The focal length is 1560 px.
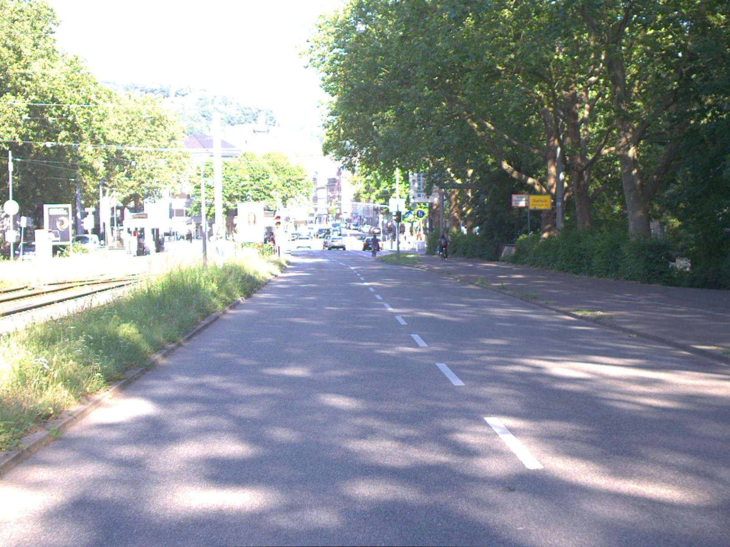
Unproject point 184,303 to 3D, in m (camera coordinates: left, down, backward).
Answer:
(2.85, 0.48, -24.67)

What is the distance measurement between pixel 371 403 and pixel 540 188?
205 feet

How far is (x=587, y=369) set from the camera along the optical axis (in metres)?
18.2

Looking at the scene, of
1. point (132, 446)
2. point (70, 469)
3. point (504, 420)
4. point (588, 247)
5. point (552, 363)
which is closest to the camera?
point (70, 469)

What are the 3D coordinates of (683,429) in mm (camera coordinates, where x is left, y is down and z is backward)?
(-2549, 1242, -12564)

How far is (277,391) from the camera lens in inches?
610

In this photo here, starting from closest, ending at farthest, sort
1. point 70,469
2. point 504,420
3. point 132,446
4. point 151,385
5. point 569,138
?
point 70,469 < point 132,446 < point 504,420 < point 151,385 < point 569,138

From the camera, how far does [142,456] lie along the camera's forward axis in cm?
1089

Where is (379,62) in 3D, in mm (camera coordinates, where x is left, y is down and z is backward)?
(-516, -7515, -55916)

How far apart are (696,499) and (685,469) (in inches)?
45.9

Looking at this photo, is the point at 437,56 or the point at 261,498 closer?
the point at 261,498

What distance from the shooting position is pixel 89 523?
8.36 meters

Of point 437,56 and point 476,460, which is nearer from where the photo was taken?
point 476,460

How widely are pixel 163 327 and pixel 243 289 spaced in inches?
602

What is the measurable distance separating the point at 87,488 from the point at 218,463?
1309 mm

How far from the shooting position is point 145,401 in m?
14.5

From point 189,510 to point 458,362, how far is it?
33.7 feet

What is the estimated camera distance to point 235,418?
13.1 m

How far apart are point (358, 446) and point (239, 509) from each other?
8.96 feet

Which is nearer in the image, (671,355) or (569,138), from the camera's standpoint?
(671,355)

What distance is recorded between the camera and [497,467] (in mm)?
10428

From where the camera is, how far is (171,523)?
27.6 feet

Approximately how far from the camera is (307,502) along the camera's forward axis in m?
8.99
